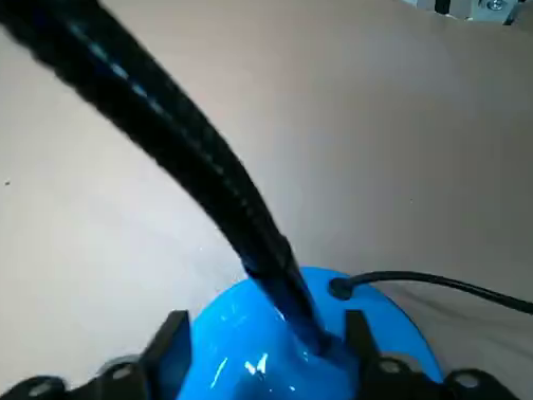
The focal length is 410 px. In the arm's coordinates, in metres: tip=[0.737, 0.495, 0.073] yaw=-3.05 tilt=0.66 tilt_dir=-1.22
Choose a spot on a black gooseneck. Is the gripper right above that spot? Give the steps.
Black gooseneck: at (200, 157)
Where the gripper would land: (294, 341)
Offset right in the picture: about 0.017 m, after correcting for the viewing angle (in raw pixels, the point is left of the landing spot)
Offset up in the picture: about 0.004 m
Picture right, in the arm's axes = (cos(yaw), sin(yaw)) = (cos(-3.05), sin(-3.05)) = (-0.996, -0.091)
Picture up, in the arm's axes = (-sin(yaw), cos(yaw)) = (0.091, -0.996)
Move = offset right * picture right + offset up * picture up = 0.017 * (-0.996, -0.091) + 0.004 * (0.091, -0.996) = (-0.017, -0.006) m
Target = tip + move = (0.737, 0.495) + (-0.017, -0.006) = (0.720, 0.489) m
Distance to move = sqrt((-0.017)^2 + (-0.006)^2) = 0.018 m
Lined up (within 0.02 m)? 0.018 < 0.02, so yes
